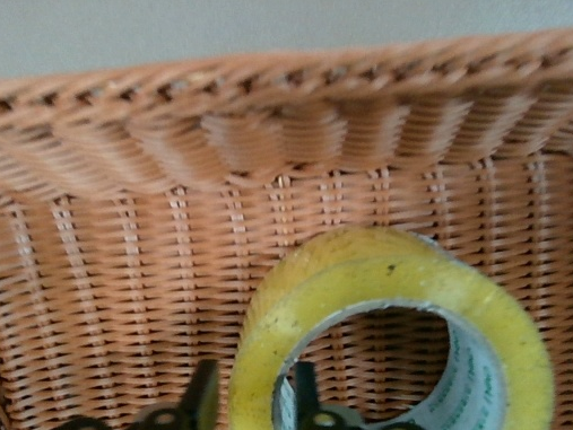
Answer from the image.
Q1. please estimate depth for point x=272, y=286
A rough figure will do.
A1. Around 0.16 metres

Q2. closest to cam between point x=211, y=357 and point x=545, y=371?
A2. Point x=545, y=371

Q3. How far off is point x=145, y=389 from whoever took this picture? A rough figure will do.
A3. Around 0.20 metres

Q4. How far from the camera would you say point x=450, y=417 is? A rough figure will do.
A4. Around 0.18 metres

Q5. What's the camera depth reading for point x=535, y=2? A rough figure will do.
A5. Around 0.19 metres

